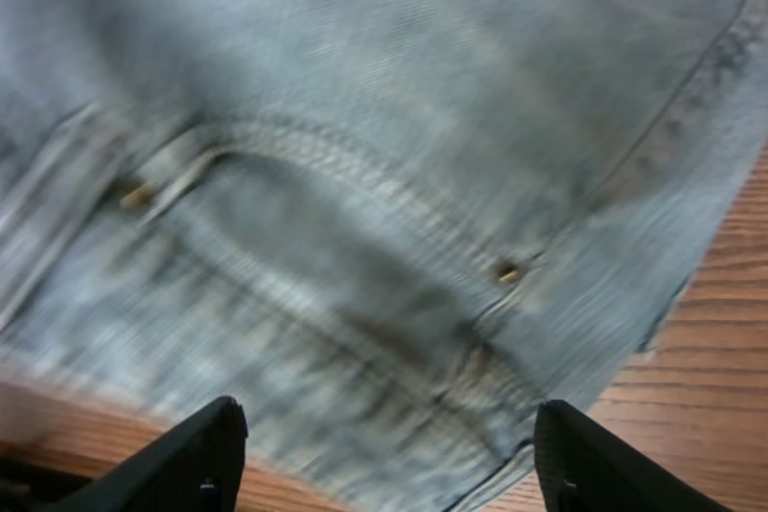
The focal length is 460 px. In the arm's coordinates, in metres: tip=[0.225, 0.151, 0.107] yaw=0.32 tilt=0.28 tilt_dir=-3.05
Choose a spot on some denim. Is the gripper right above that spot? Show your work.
Denim: at (441, 172)
Going straight down, the gripper lands at: (461, 248)
Error right in the image ≈ -0.010 m
Error up in the image ≈ 0.031 m
Image right, in the arm's axes = (cos(yaw), sin(yaw)) = (cos(0.32), sin(0.32)) = (0.949, 0.315)
Image up, in the arm's axes = (-sin(yaw), cos(yaw)) = (-0.315, 0.949)
Move = error right × image right + error up × image up = -0.010 × (0.949, 0.315) + 0.031 × (-0.315, 0.949) = (-0.019, 0.026) m
Goal = tip + move = (0.225, 0.151) + (-0.019, 0.026) = (0.206, 0.177) m
Distance to move = √((-0.019)² + 0.026²) = 0.032 m
Lined up (within 0.02 m)? 0.032 ≥ 0.02, so no
